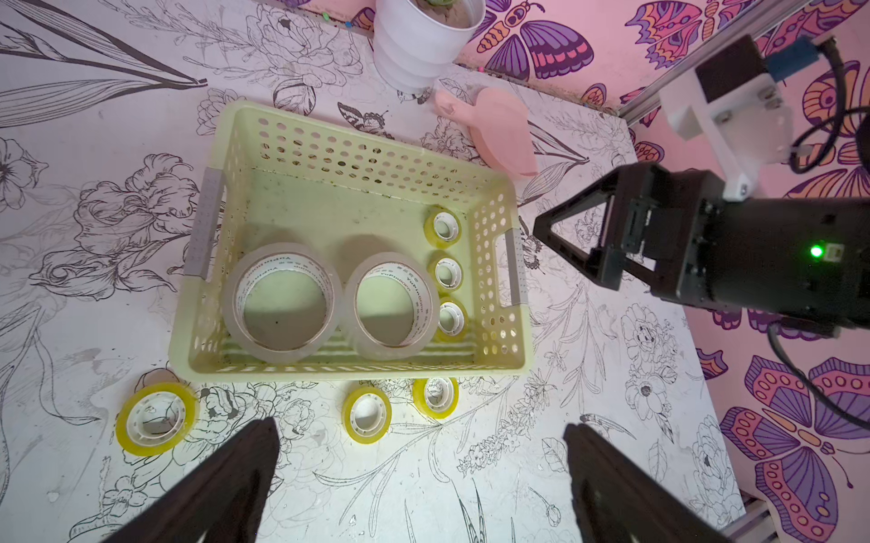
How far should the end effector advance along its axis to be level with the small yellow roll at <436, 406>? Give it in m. 0.168 meters
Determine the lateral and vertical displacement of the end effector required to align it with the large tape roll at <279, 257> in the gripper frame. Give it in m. 0.129 meters left; 0.030 meters down
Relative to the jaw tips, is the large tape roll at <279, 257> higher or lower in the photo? Higher
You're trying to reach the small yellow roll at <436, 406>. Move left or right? Right
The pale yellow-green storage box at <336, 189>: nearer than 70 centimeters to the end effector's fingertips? Yes
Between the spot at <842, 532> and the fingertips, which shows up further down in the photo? The spot at <842, 532>
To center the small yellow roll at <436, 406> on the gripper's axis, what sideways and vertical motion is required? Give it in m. 0.016 meters right; 0.187 meters down
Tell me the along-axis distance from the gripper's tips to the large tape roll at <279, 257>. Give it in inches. 7.4 inches
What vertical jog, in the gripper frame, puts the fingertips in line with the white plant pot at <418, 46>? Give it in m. 0.143 meters up
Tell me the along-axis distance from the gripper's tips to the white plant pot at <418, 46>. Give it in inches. 14.6 inches
